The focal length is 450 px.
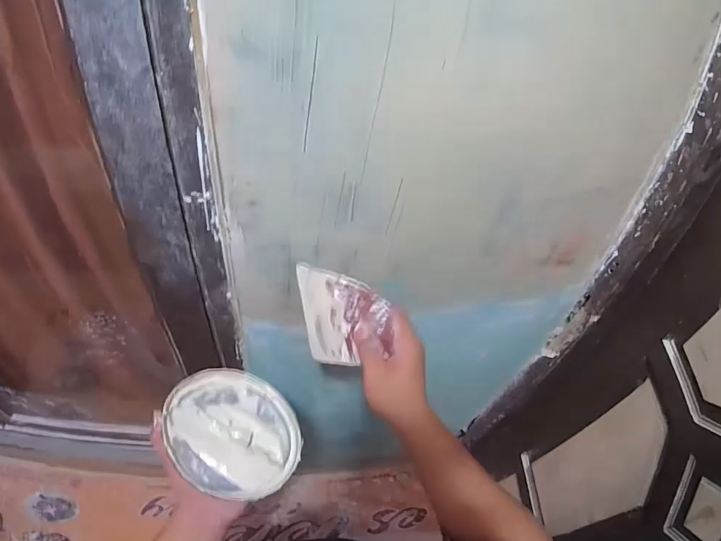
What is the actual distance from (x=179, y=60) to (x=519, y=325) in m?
0.69

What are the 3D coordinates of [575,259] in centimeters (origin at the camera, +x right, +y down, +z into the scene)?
(32.7, -0.9, 62.1)

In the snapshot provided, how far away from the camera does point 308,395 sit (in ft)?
2.77

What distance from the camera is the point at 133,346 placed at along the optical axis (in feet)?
4.64

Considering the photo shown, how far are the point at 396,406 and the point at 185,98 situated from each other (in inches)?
13.67

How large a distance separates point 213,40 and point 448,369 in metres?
0.79

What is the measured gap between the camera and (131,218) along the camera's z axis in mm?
442

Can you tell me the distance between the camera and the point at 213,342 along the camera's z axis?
2.156 ft

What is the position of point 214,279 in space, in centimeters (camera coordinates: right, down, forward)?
(-17.8, 1.3, 52.8)

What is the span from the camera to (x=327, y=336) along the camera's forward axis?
0.50 metres

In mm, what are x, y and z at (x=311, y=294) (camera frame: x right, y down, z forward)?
(-52, 25, 480)

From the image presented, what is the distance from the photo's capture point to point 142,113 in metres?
0.34

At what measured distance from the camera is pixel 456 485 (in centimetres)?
42.3

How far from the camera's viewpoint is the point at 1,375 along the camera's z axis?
1.32 metres

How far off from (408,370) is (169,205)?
298 millimetres

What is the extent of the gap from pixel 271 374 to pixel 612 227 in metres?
0.59

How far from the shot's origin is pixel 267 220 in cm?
46.4
